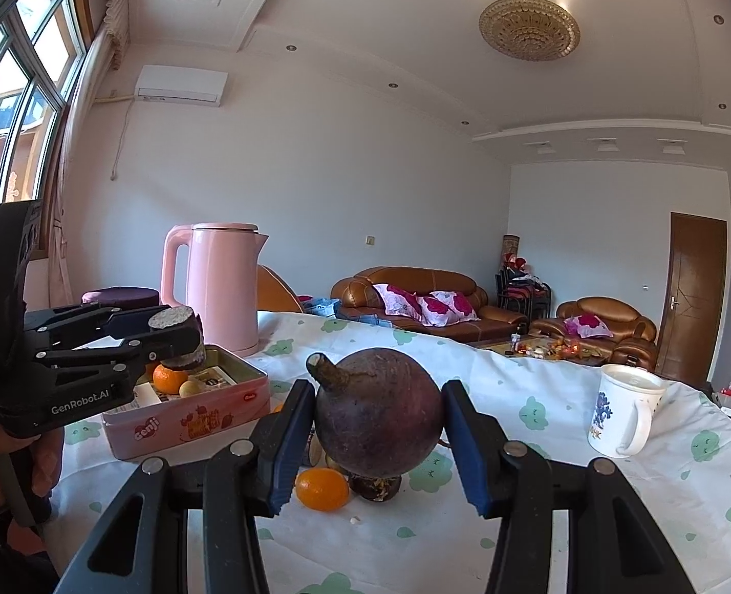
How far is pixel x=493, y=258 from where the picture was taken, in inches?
The camera is 172.6 in from pixel x=493, y=258.
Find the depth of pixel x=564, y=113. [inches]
It's 102.5 in away.
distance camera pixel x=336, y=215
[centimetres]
The camera is 294.5 cm from pixel x=336, y=215.
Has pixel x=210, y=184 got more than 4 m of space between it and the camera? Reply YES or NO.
NO.
